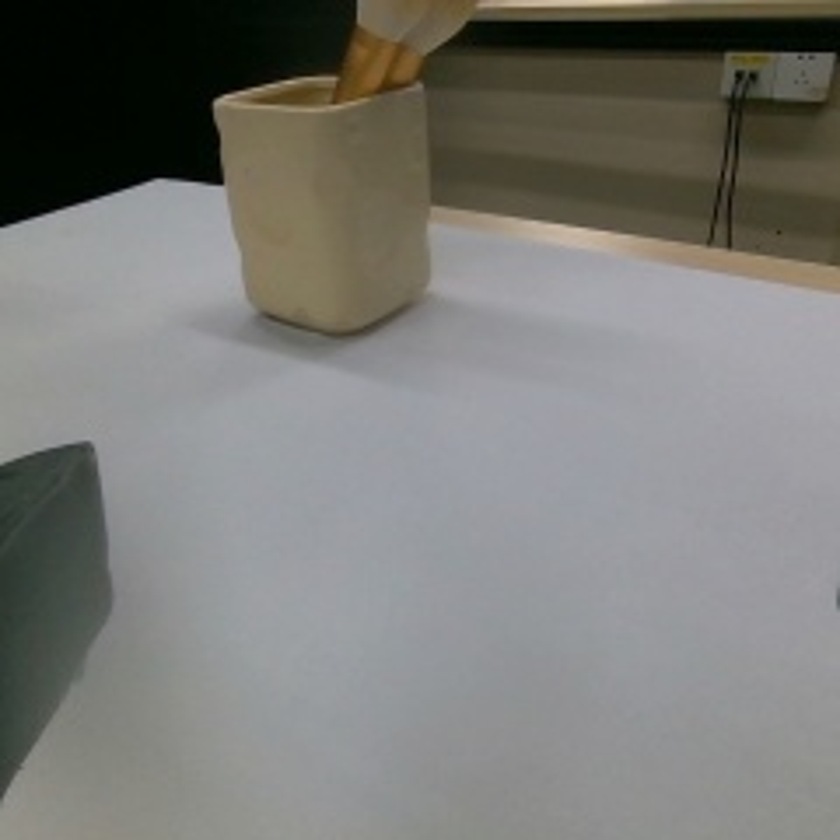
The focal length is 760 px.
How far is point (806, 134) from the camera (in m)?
1.30
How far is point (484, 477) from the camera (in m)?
0.27
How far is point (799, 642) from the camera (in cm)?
20.1
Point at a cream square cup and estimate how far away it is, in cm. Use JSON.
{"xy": [327, 169], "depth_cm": 33.0}
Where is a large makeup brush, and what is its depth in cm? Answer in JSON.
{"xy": [376, 54], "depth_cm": 34.3}
